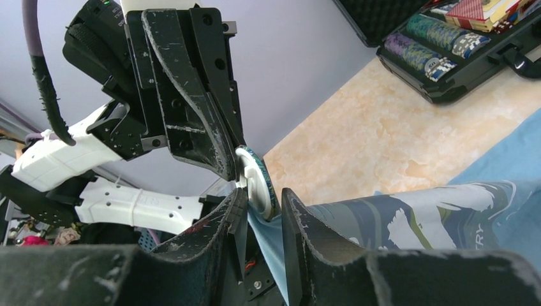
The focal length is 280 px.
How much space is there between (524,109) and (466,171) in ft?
0.38

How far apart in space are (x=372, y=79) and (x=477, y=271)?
652 mm

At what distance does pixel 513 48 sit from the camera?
0.39m

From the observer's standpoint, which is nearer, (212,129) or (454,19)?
(212,129)

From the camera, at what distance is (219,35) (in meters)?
0.19

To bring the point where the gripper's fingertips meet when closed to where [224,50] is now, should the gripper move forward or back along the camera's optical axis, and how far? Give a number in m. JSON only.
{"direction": "forward", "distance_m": 0.039}

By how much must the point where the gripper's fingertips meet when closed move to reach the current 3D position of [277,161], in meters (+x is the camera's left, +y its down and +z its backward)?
(-0.020, -0.004, -0.543)

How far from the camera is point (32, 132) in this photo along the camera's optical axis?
2.064 feet

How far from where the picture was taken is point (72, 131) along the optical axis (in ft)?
1.10

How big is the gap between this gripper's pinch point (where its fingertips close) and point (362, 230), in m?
0.07

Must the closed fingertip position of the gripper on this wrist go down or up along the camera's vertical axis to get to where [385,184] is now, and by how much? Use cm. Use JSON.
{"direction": "down", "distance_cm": 2.8}

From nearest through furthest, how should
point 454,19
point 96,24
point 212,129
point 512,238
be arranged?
point 212,129 < point 96,24 < point 512,238 < point 454,19

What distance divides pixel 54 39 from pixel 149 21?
0.55m

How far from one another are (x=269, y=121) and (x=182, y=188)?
33.1cm

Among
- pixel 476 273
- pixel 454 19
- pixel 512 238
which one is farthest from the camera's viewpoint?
pixel 454 19

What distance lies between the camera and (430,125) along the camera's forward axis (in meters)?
0.46

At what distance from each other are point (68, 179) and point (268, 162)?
1.387 ft

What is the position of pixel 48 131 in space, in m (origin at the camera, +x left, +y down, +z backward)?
(0.306, -0.032, -0.376)

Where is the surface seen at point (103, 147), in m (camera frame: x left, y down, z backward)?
(0.197, -0.009, -0.323)

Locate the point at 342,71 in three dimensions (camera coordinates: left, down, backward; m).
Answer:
(-0.189, -0.218, -0.722)

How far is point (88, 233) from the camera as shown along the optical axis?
0.67m

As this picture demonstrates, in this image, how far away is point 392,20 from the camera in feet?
1.87

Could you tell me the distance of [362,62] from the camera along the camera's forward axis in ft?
2.35

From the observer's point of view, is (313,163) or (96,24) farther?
(313,163)

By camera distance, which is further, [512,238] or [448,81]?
[448,81]

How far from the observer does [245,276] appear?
52.4cm

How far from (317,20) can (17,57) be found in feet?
2.11
